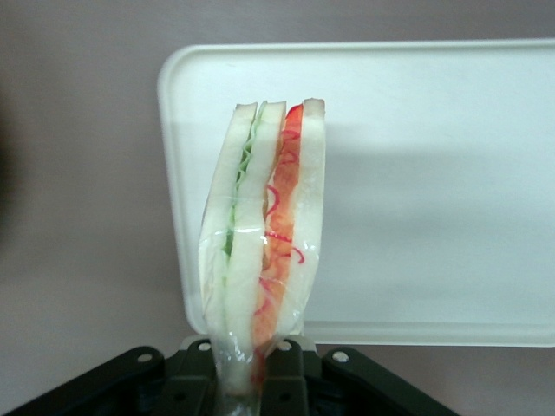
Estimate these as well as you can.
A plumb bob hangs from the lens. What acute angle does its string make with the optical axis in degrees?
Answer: 19 degrees.
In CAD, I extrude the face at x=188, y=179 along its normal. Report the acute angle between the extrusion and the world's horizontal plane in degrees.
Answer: 88 degrees.
